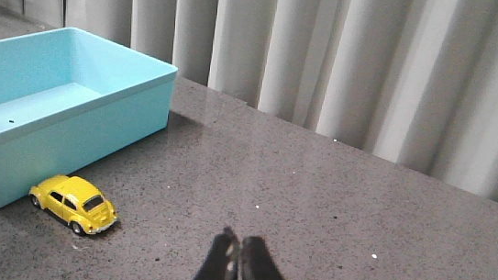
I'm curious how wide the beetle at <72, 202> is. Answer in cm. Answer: I'd put it at 4.8 cm.
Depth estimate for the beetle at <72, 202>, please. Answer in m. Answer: That's 0.489 m.
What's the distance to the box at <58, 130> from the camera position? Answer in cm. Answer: Depth: 52.5 cm.
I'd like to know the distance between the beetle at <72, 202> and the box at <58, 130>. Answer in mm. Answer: About 92 mm, straight-line.
